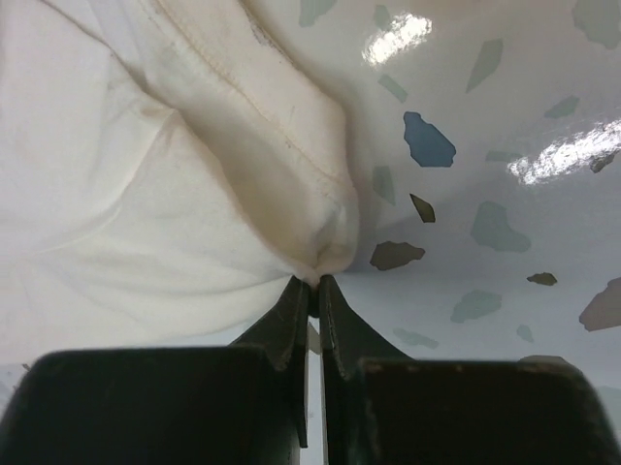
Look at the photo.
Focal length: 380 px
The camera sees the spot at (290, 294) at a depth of 4.7 inches.
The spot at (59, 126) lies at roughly 6.6 inches from the camera.
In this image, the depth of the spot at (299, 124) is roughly 5.1 inches.
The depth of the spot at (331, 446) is 2.8 inches.
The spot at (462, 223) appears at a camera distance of 5.2 inches.
